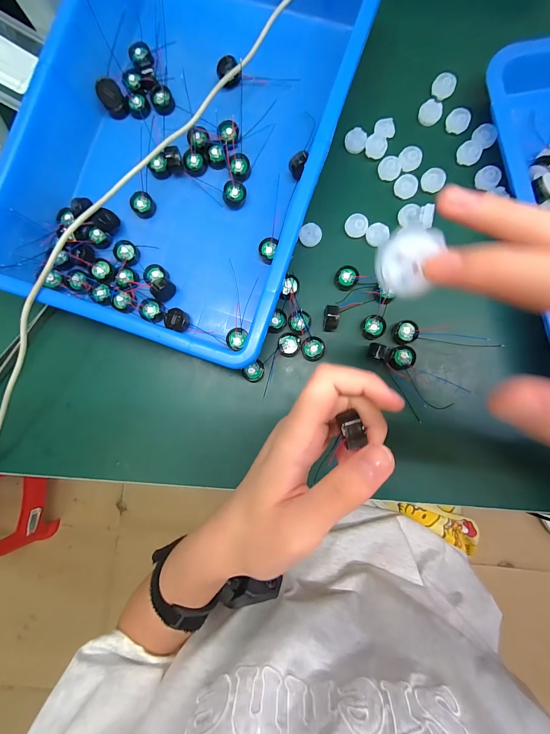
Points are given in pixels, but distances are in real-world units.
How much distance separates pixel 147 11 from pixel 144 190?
18.3cm

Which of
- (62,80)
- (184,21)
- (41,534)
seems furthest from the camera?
(41,534)

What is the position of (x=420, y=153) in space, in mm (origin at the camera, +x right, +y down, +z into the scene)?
(138, -203, 276)

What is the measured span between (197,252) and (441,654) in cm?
39.5

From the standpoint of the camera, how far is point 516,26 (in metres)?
0.353

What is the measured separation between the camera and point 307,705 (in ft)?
0.647

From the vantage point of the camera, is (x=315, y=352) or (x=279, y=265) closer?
(x=279, y=265)

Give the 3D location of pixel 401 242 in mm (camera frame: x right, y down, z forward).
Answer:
(49, -49, 113)

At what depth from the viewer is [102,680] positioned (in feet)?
0.717

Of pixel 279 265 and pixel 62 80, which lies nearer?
pixel 279 265

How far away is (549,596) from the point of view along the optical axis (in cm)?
100.1

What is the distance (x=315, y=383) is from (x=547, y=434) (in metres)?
0.087

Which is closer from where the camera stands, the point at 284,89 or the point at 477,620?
the point at 284,89

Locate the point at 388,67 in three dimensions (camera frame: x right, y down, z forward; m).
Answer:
(0.116, -0.307, 0.296)

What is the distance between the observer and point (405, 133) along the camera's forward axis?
0.286 m

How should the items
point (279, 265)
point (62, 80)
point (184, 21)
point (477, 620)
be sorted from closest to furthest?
point (279, 265) < point (62, 80) < point (184, 21) < point (477, 620)

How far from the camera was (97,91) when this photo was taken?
0.269m

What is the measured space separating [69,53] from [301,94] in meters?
0.203

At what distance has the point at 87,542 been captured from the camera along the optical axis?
0.981 meters

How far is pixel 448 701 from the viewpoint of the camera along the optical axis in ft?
0.641

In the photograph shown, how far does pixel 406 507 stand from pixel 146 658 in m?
0.332

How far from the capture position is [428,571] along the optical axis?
0.355m

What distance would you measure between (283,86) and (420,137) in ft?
0.471
